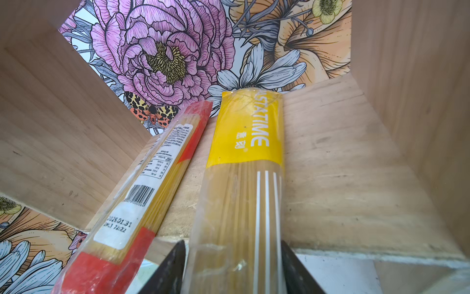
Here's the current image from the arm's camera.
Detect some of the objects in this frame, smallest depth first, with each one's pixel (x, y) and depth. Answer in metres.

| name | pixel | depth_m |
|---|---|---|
| wooden shelf | [349, 188] | 0.121 |
| red spaghetti package | [110, 256] | 0.141 |
| wooden shelf | [67, 140] | 0.242 |

